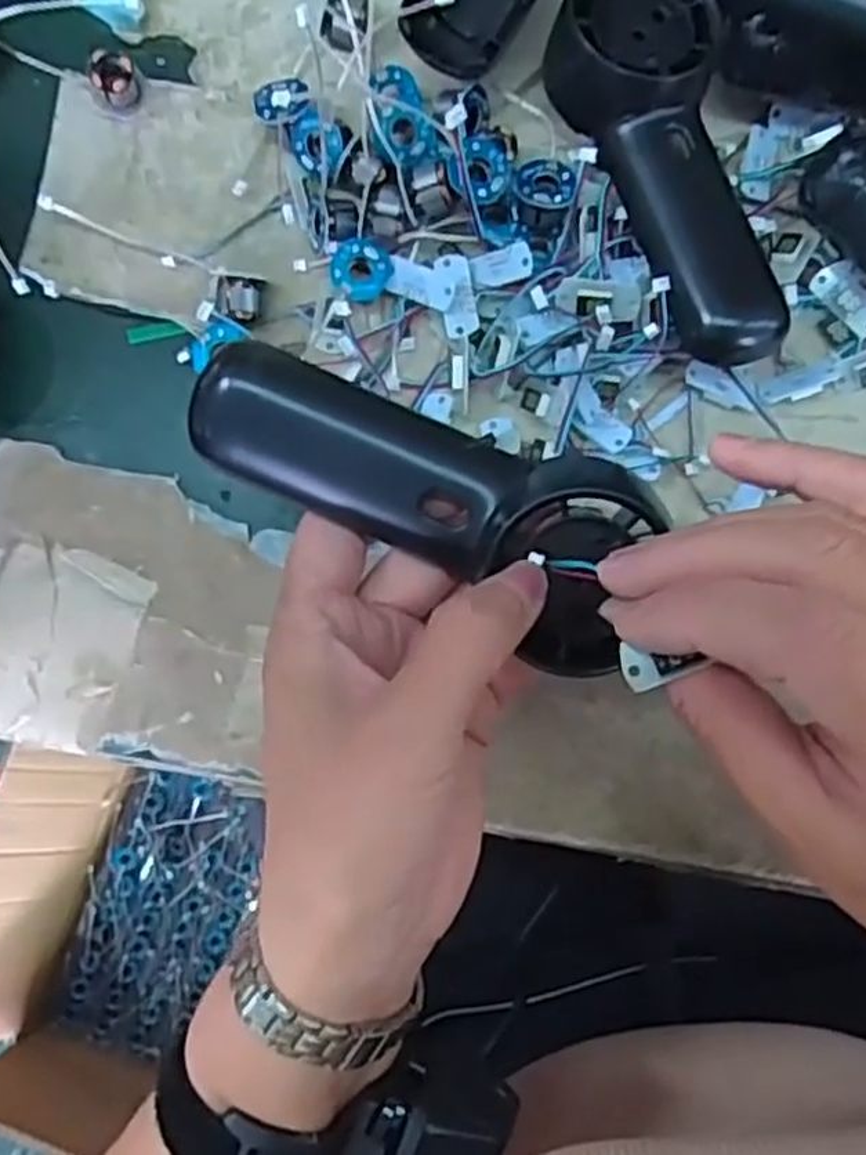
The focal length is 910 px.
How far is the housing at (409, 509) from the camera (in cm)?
26.4
